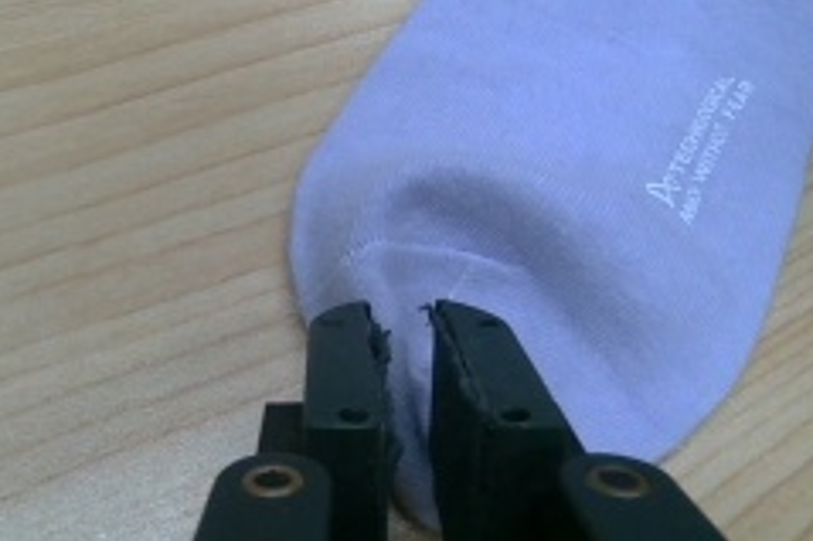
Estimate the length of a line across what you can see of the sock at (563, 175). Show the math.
Physical size ≈ 8.1 cm
Endpoints: (359, 91), (777, 264)
Size in pixels = √((777 − 359)² + (264 − 91)²) = 452 px
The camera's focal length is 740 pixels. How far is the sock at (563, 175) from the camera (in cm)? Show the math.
Distance from the camera = focal length × physical size ÷ size in pixels = 740 × 8.1 ÷ 452 = 13.3 cm
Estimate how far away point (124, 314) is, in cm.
11.9
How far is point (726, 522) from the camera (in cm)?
11.1
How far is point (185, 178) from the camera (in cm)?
13.1
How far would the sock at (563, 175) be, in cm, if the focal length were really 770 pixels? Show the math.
Distance from the camera = focal length × physical size ÷ size in pixels = 770 × 8.1 ÷ 452 = 13.8 cm
